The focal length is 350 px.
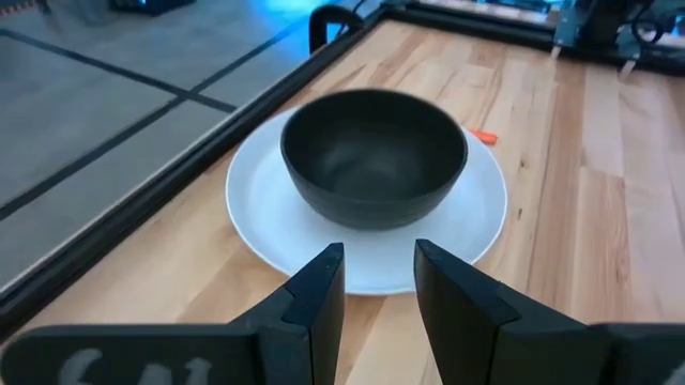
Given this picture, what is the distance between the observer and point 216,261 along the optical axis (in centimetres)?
28.2

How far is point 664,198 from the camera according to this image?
0.344 m

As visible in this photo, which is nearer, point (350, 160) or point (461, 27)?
point (350, 160)

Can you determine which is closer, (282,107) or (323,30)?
(282,107)

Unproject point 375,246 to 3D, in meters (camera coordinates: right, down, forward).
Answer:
(0.025, 0.042, 0.291)

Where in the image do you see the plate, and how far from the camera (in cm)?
(378,251), 28.8 cm

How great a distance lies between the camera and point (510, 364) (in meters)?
0.055

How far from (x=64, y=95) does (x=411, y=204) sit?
2372 mm

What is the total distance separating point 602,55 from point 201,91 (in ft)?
6.251

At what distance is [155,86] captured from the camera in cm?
198.7

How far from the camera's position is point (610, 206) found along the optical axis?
33.5cm

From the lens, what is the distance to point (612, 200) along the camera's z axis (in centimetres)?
34.1

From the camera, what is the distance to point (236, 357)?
0.118ft

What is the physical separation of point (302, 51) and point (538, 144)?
2189 mm

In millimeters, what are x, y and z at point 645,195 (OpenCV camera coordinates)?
(304, -1, 348)

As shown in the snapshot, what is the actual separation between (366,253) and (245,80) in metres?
2.005

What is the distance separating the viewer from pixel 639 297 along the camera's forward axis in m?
0.269

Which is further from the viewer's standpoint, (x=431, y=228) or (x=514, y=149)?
(x=514, y=149)
